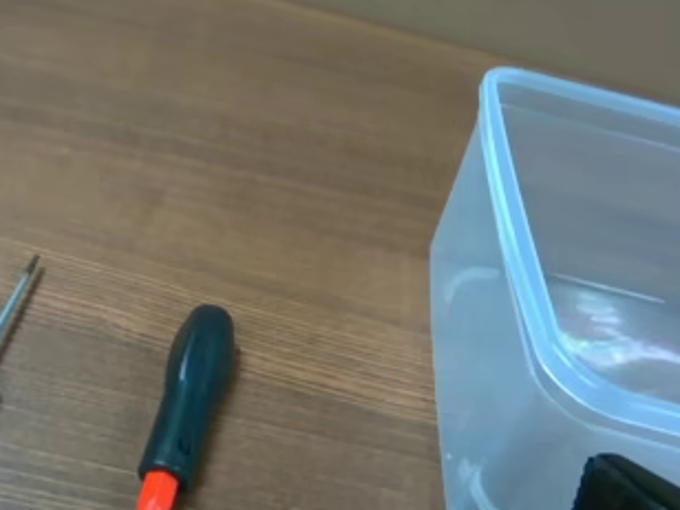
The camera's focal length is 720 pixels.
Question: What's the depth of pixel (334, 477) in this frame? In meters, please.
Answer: 0.259 m from the camera.

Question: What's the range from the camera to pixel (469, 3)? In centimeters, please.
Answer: Close to 57.4 cm.

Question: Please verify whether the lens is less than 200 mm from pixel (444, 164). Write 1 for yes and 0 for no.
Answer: 0

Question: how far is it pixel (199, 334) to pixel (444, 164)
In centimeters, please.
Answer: Roughly 22.5 cm in a straight line.

